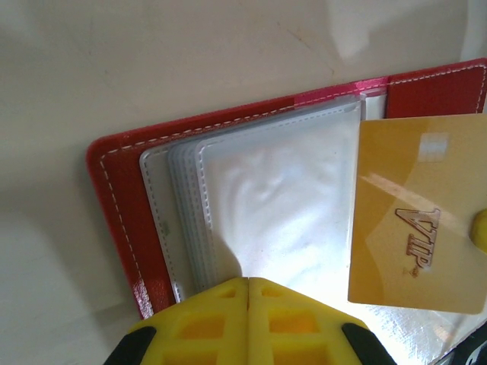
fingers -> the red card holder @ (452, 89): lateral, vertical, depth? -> right 86 millimetres / up 53 millimetres / forward 62 millimetres
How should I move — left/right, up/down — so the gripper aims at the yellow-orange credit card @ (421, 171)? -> right 58 millimetres / up 32 millimetres
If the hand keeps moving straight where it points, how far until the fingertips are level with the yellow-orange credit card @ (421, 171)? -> 22 millimetres
